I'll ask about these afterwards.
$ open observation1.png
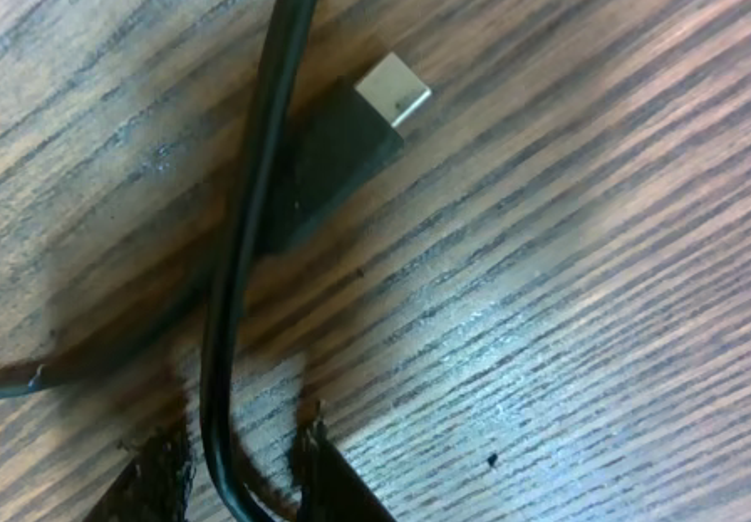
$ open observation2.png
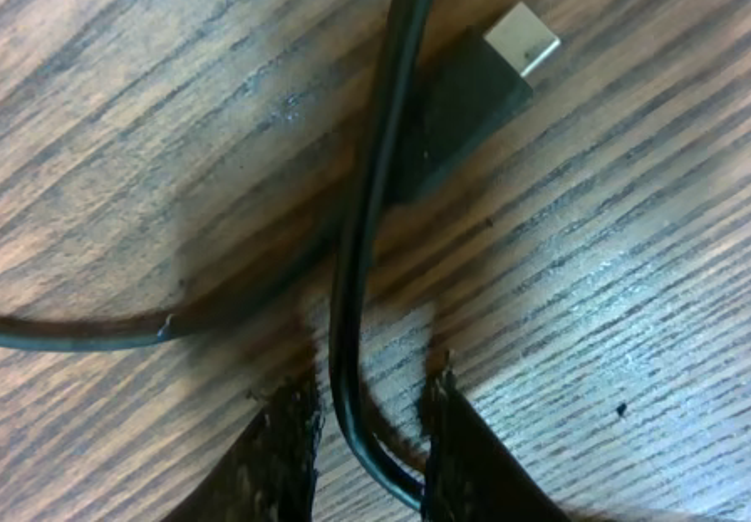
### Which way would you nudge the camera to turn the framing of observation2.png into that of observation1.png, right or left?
Right.

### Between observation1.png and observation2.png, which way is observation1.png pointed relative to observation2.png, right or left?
Right.

